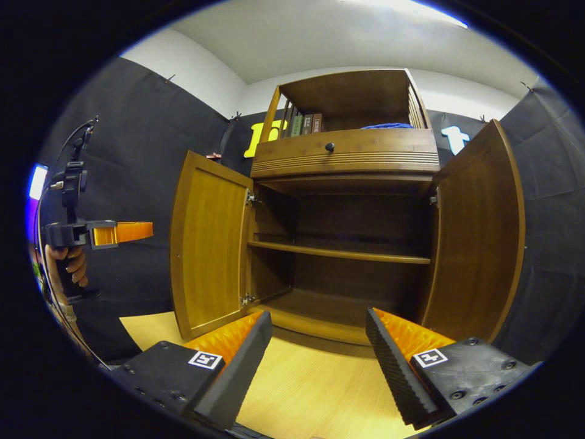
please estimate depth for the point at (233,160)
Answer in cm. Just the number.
120.0

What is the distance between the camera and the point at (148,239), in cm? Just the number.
82.1

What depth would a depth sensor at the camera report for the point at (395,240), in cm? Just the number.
70.1

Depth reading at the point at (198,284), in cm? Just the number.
45.3

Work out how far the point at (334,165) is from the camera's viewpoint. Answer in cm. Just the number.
49.2

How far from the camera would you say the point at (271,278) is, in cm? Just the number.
76.3

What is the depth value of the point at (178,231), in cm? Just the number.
40.0

